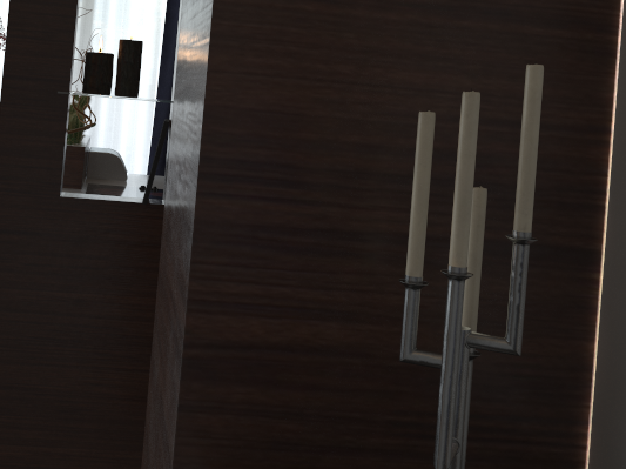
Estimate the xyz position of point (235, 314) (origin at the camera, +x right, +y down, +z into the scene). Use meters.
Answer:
(-0.08, 0.08, 1.08)

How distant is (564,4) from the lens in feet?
3.61

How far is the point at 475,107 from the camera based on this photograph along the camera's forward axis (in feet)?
2.67

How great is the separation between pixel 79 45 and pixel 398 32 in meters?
5.69

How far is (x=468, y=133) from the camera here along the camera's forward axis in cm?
82

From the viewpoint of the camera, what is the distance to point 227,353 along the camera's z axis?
1088 millimetres

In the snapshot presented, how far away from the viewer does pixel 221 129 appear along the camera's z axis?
1.05 metres

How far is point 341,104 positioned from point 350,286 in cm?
19

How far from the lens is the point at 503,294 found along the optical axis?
1.13 m

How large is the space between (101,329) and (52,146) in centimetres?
50

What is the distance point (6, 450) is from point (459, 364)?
6.98 ft

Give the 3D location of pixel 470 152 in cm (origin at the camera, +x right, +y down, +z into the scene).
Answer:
(12, -6, 82)

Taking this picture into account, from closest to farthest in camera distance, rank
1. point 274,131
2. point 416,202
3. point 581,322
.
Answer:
point 416,202 < point 274,131 < point 581,322

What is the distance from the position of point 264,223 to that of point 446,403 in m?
0.31

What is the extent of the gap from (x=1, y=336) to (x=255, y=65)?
188 cm

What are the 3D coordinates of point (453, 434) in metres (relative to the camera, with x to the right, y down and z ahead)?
(0.11, 0.16, 0.90)

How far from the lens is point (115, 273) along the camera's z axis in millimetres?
2743

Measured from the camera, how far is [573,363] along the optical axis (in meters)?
1.16

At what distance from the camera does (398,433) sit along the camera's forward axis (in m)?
1.13

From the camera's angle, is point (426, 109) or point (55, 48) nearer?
point (426, 109)

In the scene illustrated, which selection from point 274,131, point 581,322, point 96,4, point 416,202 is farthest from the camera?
point 96,4

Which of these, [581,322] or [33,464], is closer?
[581,322]
